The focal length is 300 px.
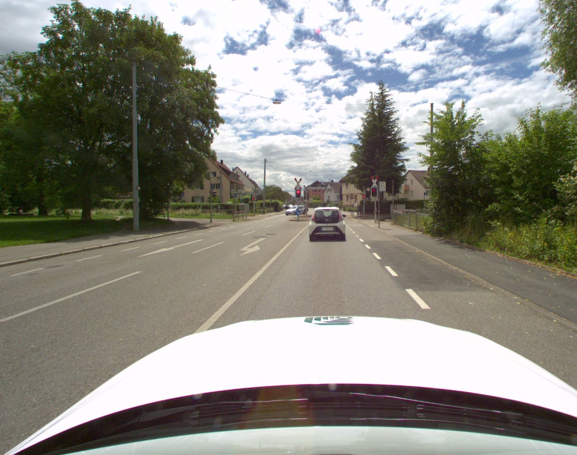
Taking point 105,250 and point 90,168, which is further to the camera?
point 90,168

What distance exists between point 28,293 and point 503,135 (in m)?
12.3

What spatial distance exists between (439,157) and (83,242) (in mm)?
15867

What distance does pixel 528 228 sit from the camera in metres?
7.36

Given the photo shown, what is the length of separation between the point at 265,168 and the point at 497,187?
46698 millimetres

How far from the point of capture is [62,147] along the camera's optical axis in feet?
59.6

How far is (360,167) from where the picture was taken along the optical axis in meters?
37.6

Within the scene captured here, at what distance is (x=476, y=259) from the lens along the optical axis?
7.31 meters

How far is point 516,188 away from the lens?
8756mm

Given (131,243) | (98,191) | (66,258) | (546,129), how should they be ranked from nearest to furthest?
(546,129)
(66,258)
(131,243)
(98,191)

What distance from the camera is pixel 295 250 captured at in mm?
10306

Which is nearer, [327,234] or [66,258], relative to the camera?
[66,258]

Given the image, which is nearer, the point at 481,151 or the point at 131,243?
the point at 481,151

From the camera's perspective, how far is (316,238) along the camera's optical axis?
13.6 metres

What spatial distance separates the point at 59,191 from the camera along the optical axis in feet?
84.8

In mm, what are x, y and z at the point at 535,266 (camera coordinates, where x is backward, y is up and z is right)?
(-6016, -874, 5461)

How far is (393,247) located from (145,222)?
21302 millimetres

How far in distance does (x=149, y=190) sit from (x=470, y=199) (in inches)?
756

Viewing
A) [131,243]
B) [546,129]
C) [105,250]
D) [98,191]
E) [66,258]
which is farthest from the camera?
[98,191]

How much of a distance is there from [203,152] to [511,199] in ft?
78.3

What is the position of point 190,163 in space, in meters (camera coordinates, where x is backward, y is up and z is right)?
(-23.21, 4.85, -7.20)

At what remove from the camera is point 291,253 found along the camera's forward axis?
371 inches

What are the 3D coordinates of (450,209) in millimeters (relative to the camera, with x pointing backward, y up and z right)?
(-12478, 797, 7302)
